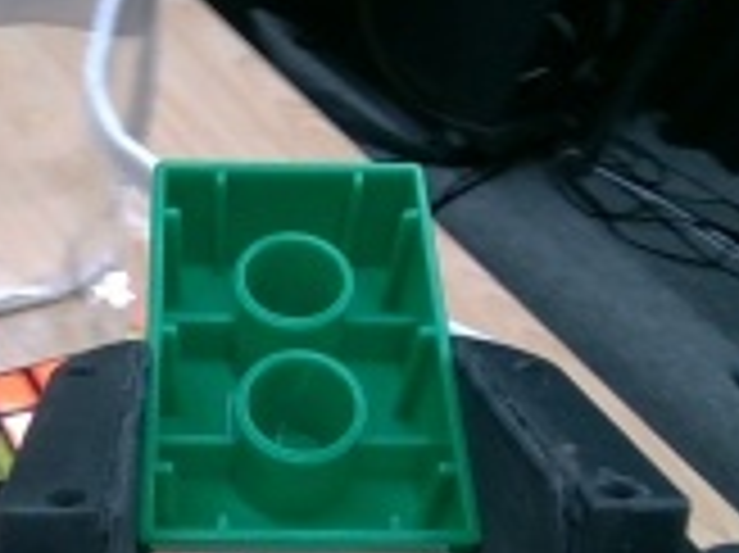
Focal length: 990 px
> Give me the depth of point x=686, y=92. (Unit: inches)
89.7 inches.
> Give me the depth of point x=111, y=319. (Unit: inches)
16.9 inches.
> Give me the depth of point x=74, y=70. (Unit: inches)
22.3 inches.
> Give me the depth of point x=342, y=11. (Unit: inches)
72.2 inches.
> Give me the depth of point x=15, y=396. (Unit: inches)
12.3 inches.
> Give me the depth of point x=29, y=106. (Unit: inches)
20.7 inches.
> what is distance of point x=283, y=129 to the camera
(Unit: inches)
23.4 inches.
